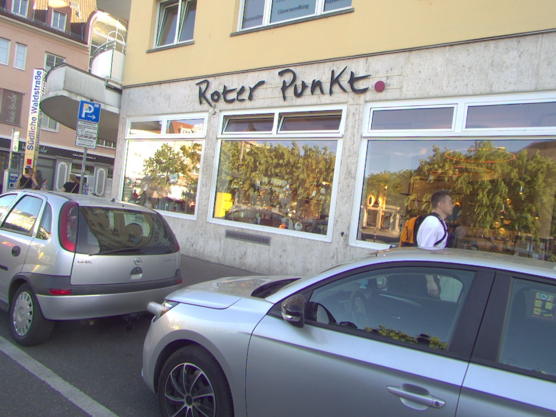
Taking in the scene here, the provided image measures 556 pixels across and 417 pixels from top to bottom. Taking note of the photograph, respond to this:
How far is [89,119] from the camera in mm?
7723

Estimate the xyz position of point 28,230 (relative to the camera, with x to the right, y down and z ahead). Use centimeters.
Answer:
(-271, 24, 382)

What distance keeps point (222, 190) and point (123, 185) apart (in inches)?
137

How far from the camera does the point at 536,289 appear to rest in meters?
1.54

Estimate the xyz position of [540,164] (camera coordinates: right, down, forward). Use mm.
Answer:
(7505, -1198, 9610)

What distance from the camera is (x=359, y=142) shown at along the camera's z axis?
6.39 metres

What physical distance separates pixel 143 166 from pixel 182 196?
2772mm

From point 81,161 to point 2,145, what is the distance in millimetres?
4415

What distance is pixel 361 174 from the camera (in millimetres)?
6384

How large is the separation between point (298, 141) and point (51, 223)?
197 inches

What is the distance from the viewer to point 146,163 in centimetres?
1100

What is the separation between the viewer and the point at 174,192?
9.28 metres

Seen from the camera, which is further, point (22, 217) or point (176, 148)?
point (176, 148)

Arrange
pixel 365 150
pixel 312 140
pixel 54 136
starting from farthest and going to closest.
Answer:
pixel 54 136
pixel 312 140
pixel 365 150

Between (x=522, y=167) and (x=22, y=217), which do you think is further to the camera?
(x=522, y=167)

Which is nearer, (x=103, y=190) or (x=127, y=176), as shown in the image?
(x=127, y=176)

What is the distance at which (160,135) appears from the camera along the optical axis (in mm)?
9483

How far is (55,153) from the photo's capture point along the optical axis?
24.3 meters

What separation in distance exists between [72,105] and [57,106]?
2.57ft

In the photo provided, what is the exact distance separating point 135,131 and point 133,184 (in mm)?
1508

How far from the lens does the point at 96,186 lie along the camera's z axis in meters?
25.9

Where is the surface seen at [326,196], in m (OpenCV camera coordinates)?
(3.85, -0.95, 27.29)

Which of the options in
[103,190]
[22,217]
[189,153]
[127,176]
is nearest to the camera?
[22,217]
